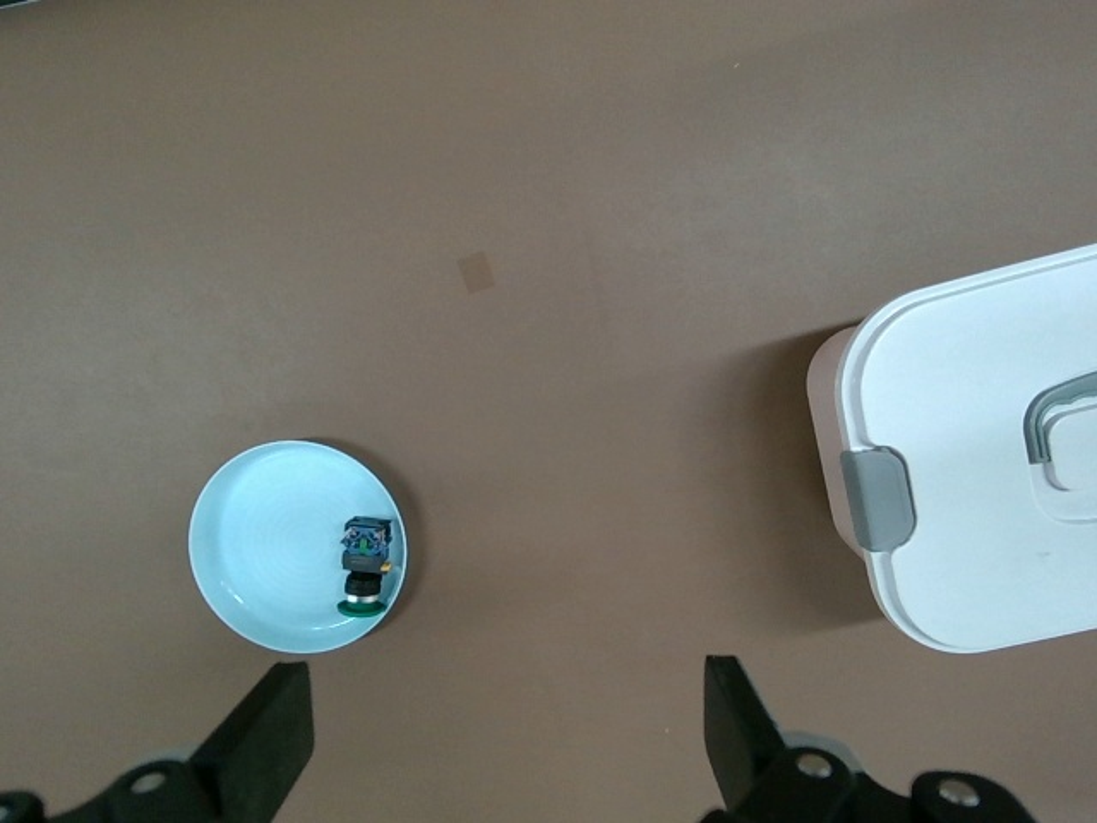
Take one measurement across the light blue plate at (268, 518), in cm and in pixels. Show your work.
True span ≈ 18.4 cm
Opposite edges: (189, 546), (405, 546)
Apparent span = 405 - 189 = 216 px
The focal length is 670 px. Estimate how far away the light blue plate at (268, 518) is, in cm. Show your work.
Distance = focal length × true span / apparent span = 670 × 18.4 / 216 = 57.1 cm
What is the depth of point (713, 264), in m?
0.54
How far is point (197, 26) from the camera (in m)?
0.53
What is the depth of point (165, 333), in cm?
55.7
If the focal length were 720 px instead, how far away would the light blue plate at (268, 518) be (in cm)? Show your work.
Distance = focal length × true span / apparent span = 720 × 18.4 / 216 = 61.3 cm
